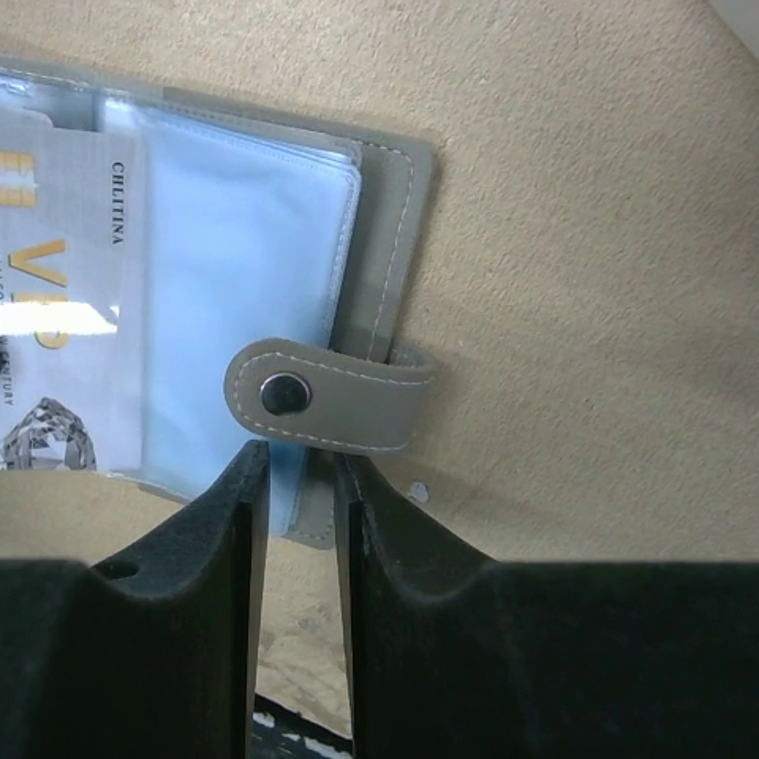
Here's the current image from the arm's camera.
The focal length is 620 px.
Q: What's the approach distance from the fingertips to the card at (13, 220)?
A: Around 1.3 in forward.
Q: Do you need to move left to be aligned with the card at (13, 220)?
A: Yes.
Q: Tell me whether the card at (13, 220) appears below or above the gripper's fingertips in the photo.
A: In the photo, the card at (13, 220) is above the gripper's fingertips.
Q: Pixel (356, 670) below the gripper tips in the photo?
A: Yes.
